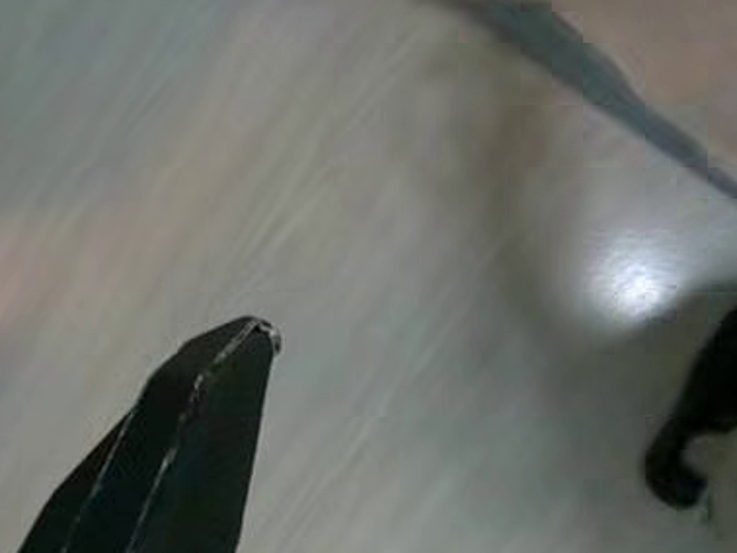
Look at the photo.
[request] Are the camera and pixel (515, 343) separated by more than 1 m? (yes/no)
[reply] No.
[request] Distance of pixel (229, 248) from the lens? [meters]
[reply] Estimated at 0.74 m.
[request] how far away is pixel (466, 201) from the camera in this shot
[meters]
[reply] About 0.67 m from the camera.
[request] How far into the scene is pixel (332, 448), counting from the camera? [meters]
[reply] Roughly 0.73 m.
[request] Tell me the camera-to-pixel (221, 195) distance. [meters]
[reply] 0.75 m.
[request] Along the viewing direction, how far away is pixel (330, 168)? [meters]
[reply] Somewhere near 0.71 m.
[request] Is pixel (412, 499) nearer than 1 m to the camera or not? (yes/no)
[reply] Yes.
